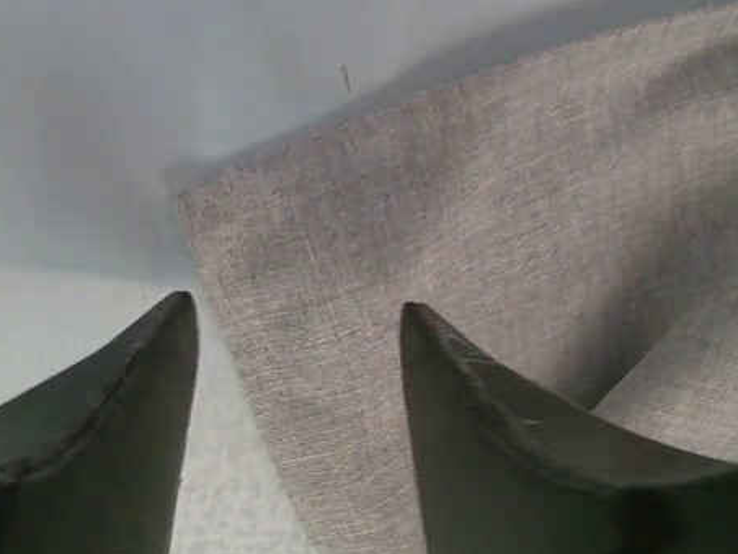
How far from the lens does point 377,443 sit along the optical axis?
18.6 cm

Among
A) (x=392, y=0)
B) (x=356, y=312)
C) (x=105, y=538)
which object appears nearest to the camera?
(x=105, y=538)

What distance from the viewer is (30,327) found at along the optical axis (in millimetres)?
146

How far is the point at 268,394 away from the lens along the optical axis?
171 mm

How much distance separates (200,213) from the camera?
5.79 inches

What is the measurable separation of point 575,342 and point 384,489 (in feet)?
0.211

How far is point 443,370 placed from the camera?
0.105 metres

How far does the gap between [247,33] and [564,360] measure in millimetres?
119

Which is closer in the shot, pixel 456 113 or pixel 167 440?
pixel 167 440

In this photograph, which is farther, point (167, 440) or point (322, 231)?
point (322, 231)

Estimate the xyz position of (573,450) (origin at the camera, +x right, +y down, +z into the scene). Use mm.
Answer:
(21, 18, 76)

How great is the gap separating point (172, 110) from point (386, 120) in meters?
0.046

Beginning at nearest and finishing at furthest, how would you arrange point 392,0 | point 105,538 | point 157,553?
1. point 105,538
2. point 157,553
3. point 392,0

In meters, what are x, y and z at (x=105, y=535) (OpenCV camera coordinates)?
(-0.032, 0.031, 0.083)

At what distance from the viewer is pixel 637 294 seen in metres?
0.193

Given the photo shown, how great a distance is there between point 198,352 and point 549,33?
10.6 cm

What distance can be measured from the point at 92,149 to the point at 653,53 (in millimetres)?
128

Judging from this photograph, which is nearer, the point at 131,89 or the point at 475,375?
the point at 475,375

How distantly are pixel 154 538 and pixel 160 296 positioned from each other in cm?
5.7

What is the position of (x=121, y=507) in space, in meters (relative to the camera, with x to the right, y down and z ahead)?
(-0.032, 0.030, 0.090)

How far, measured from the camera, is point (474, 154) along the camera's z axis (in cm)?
16.3

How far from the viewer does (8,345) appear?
146 millimetres

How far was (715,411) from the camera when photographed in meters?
0.181
